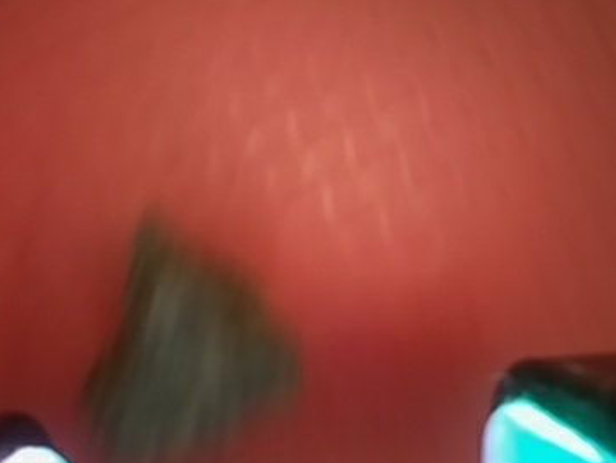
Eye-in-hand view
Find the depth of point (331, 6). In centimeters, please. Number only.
10.8
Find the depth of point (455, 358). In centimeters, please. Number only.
10.8
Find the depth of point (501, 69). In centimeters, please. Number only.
11.0
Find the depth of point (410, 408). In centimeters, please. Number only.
10.8
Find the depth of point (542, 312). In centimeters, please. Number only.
11.0
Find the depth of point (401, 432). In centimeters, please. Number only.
10.7
